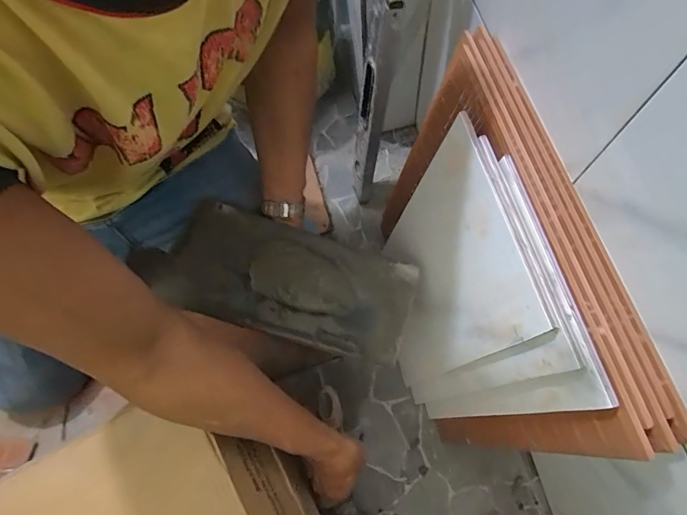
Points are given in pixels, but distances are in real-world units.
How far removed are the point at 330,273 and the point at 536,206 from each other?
249 millimetres

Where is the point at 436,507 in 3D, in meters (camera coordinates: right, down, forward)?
(0.145, 0.387, 0.586)

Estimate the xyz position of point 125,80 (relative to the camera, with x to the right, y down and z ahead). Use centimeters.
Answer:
(-12.2, -10.1, 23.0)

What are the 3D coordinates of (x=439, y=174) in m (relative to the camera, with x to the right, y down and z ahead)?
(0.111, -0.095, 0.431)

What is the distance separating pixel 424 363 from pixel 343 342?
0.195 meters

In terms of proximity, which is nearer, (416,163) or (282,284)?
(282,284)

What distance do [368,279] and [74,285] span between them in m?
0.301

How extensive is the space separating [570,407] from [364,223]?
53.0 centimetres

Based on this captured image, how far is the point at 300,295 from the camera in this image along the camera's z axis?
17.82 inches

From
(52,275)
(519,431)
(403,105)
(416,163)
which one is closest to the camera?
(52,275)

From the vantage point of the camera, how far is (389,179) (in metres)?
0.815

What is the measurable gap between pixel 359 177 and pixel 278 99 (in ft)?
1.032

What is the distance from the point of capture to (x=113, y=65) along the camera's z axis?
21.8 cm

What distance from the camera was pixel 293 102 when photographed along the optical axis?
0.458 metres

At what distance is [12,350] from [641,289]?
73.9 cm

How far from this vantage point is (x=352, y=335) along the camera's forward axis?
447 millimetres

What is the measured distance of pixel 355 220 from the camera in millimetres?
785

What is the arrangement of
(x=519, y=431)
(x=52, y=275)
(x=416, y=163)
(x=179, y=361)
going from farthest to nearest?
(x=416, y=163)
(x=519, y=431)
(x=179, y=361)
(x=52, y=275)

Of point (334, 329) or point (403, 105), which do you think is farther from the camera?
point (403, 105)

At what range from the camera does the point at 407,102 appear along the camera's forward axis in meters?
0.792

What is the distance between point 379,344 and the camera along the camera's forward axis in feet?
1.455

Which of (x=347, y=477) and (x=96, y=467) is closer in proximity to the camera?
(x=96, y=467)

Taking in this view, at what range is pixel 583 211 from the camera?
318mm
